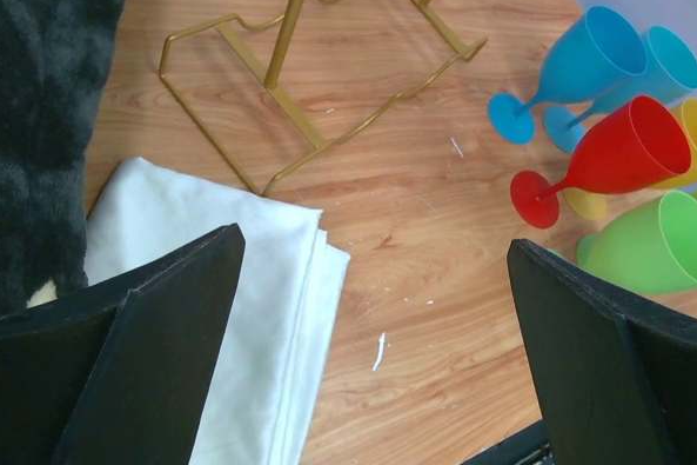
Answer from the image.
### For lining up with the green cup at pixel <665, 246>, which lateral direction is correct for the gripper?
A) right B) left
A) right

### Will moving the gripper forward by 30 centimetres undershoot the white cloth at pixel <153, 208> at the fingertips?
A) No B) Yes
A) No

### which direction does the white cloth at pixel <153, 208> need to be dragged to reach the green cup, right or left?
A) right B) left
A) right

